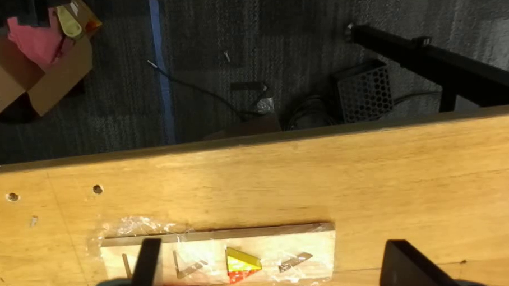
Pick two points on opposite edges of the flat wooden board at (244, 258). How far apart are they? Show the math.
Real size ≈ 21.5 cm
Edges: (105, 268), (334, 252)
Size in pixels = √((334 − 105)² + (268 − 252)²) = 230 px
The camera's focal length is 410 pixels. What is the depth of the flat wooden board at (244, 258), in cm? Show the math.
Depth = focal length × real size / size in pixels = 410 × 21.5 / 230 = 38.3 cm
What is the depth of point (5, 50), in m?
1.054
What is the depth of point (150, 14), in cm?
110.7
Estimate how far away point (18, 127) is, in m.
1.289
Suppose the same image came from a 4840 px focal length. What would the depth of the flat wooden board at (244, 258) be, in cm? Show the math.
Depth = focal length × real size / size in pixels = 4840 × 21.5 / 230 = 452.4 cm
